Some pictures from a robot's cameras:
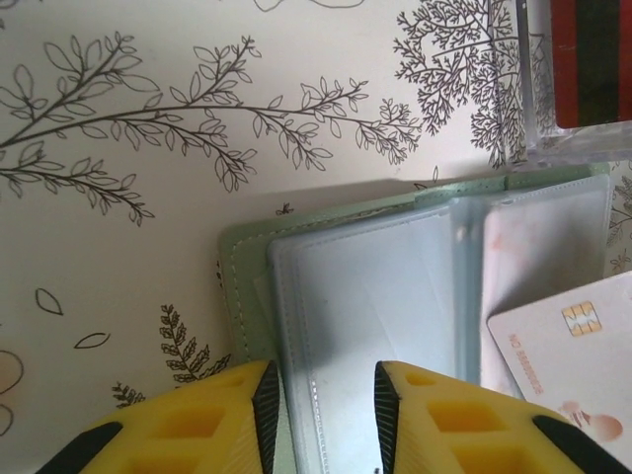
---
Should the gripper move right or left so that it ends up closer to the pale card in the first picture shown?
right
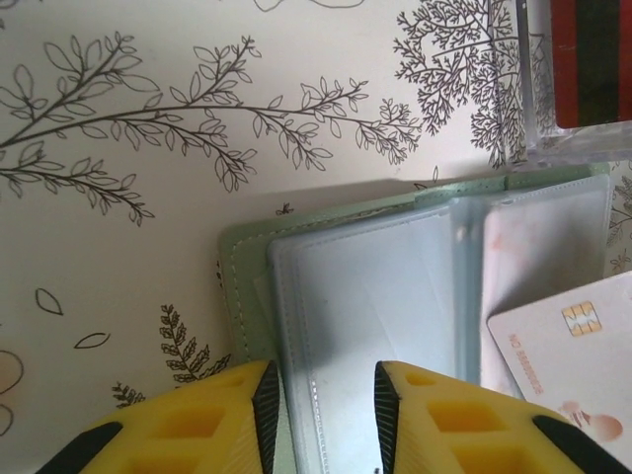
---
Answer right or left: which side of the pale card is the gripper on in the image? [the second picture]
left
